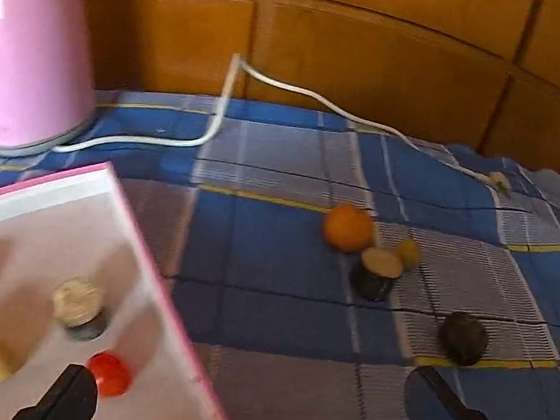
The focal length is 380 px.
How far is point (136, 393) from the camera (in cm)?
19.4
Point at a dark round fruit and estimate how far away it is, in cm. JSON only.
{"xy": [463, 338], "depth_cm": 23.4}
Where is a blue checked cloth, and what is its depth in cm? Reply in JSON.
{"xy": [305, 362], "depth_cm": 22.9}
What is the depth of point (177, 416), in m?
0.188
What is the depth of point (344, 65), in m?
0.454
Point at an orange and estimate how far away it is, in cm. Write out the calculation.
Position in the image: (346, 223)
Opposite edges: (326, 214), (371, 243)
Apparent size = √((371 - 326)² + (243 - 214)²) = 54 px
Real size ≈ 4.4 cm
Depth = focal length × real size / apparent size = 380 × 4.4 / 54 = 31.0 cm
